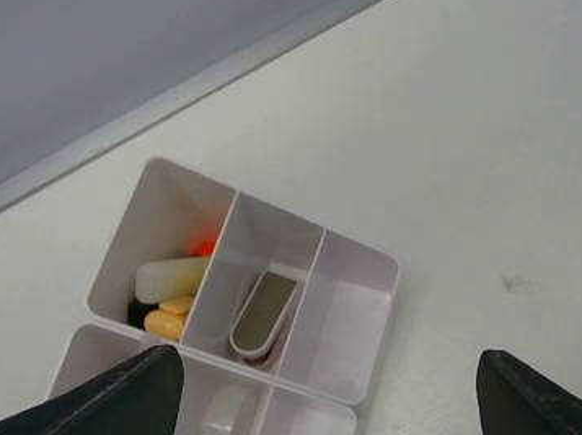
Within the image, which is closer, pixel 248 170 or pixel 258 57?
pixel 248 170

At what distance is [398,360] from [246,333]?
0.107 m

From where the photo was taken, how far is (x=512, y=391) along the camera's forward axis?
112 mm

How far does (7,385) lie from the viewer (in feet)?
1.520

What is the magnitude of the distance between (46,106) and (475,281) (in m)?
0.344

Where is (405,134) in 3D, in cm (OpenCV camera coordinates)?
(8.8, -6.3, 49.1)

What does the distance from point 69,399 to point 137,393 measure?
0.054ft

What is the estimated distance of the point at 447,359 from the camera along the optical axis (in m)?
0.422

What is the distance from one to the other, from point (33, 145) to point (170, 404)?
0.441m

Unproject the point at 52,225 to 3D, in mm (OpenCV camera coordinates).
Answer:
(-181, 8, 507)

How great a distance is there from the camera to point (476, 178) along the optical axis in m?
0.468

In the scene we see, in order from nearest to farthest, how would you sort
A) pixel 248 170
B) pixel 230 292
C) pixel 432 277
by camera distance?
pixel 230 292 → pixel 432 277 → pixel 248 170

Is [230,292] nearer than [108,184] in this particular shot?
Yes

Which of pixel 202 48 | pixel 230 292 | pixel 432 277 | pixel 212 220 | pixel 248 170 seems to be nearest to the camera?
pixel 230 292

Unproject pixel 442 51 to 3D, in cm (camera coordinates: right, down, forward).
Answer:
(12.2, -13.1, 51.4)

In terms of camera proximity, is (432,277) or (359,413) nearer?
(359,413)

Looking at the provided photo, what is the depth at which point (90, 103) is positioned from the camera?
0.531m

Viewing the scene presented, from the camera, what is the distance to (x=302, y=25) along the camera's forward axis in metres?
0.551

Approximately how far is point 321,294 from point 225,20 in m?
0.246

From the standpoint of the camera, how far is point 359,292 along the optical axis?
17.65 inches

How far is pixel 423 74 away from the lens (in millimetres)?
509

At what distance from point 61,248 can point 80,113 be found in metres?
0.111

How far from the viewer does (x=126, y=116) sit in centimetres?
54.1
